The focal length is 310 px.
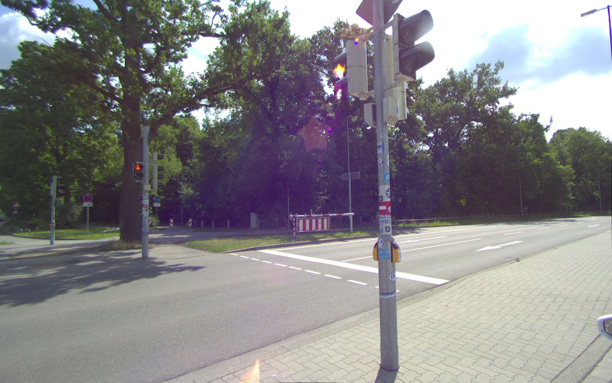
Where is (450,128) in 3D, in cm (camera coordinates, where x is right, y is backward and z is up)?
(2251, -4964, 987)

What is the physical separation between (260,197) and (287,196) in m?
7.24

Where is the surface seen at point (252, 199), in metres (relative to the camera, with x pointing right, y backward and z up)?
(-5.29, -29.69, -0.46)

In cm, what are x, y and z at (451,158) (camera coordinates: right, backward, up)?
(1951, -4263, 467)

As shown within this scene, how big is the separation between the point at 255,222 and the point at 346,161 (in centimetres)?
1131

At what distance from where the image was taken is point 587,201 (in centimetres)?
7293

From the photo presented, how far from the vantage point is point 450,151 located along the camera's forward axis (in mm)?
41827

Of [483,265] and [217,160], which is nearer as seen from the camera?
[483,265]

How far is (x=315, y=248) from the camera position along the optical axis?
11199 millimetres

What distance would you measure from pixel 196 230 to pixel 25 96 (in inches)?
1067

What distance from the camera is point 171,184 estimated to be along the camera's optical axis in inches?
1797

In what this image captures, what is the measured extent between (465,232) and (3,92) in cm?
4582

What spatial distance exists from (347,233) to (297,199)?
13.5 metres

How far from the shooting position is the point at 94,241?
50.8 feet

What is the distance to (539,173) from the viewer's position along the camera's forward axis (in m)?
50.2

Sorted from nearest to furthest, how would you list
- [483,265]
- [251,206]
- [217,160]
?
[483,265]
[251,206]
[217,160]

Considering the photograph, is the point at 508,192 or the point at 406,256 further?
the point at 508,192

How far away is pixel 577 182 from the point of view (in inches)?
2627

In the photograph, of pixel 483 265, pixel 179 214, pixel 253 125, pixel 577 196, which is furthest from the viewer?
pixel 577 196

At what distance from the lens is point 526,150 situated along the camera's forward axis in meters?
42.4

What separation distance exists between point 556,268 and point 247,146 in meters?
24.1

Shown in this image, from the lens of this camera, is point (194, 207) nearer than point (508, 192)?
Yes

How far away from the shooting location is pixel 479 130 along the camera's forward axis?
53805mm
